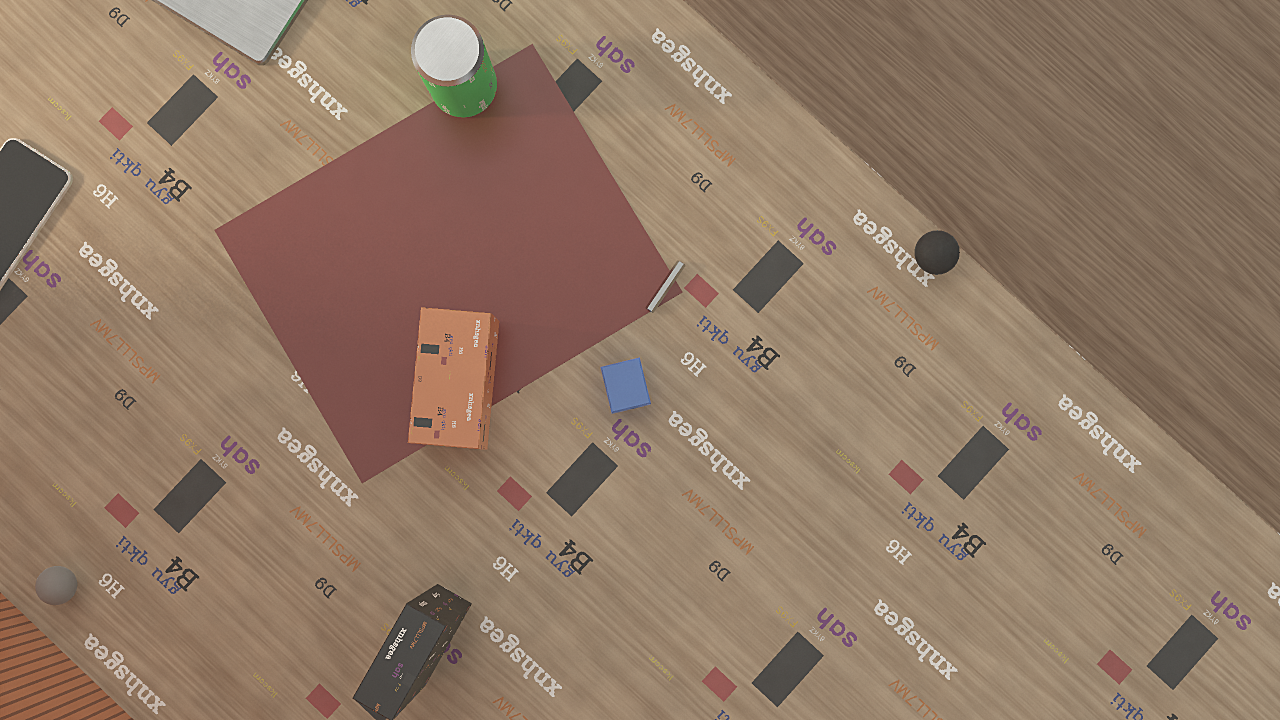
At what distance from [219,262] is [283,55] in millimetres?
214

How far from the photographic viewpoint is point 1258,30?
6.843 ft

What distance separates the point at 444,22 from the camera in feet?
4.079

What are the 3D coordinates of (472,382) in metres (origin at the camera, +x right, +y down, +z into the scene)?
(-0.154, 0.021, 1.269)

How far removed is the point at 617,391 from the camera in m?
1.318

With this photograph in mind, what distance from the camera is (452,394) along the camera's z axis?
1.268 meters

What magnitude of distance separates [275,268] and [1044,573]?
31.58 inches

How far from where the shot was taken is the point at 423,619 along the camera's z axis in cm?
114.8

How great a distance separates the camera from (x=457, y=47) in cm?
124.2

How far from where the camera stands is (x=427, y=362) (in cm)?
127.0

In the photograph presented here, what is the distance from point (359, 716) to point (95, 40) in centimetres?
71.2

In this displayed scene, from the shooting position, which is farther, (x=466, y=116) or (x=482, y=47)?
(x=466, y=116)

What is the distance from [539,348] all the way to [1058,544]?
536mm

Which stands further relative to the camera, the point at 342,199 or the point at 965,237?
the point at 965,237

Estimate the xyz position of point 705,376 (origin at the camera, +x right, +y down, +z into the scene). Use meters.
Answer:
(0.064, 0.016, 1.344)

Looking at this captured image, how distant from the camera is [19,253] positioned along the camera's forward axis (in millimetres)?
1344

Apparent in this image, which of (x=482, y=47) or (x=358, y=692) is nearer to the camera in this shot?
(x=358, y=692)
